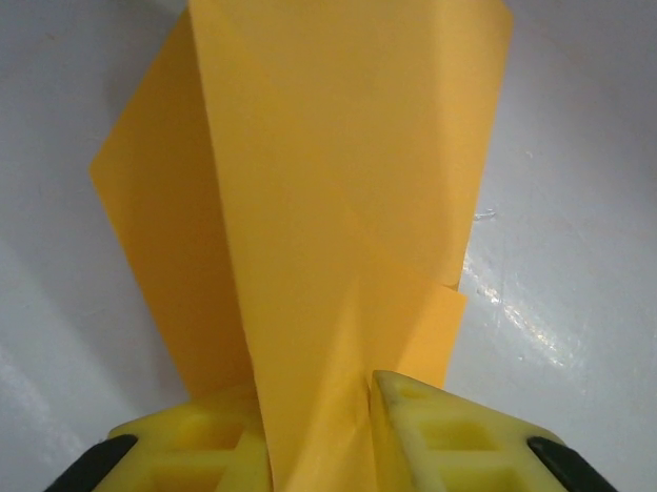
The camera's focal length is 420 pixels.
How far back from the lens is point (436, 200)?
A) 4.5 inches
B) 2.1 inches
A
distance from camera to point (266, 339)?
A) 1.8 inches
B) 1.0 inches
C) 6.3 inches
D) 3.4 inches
D
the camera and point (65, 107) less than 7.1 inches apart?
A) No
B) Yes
B
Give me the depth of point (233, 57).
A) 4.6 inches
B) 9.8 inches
A
